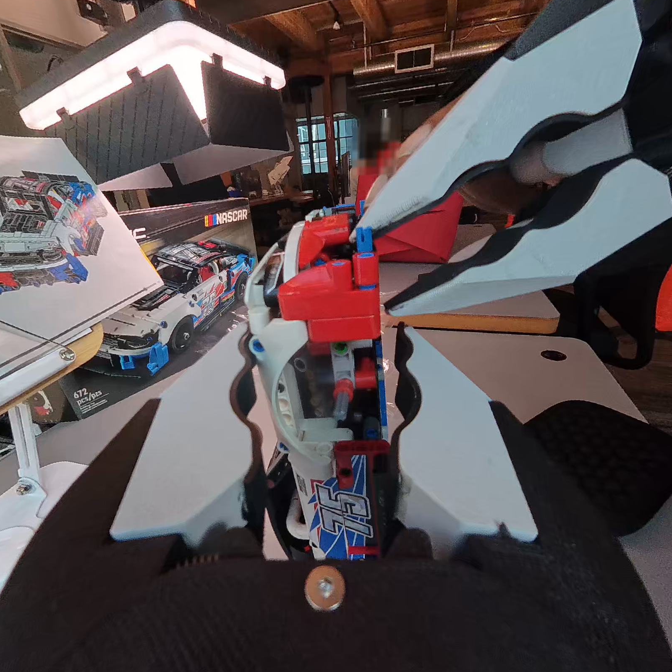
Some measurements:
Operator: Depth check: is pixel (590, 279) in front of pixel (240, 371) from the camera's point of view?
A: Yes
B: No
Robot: B
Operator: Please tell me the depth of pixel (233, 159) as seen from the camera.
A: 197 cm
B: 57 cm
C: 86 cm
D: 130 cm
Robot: B
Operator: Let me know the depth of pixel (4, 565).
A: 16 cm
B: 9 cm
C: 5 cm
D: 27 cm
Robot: D
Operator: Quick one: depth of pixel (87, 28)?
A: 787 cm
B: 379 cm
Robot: B
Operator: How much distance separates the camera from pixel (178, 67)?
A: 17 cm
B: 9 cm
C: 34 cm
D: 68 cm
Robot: C
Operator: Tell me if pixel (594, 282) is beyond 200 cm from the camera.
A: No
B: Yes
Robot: A
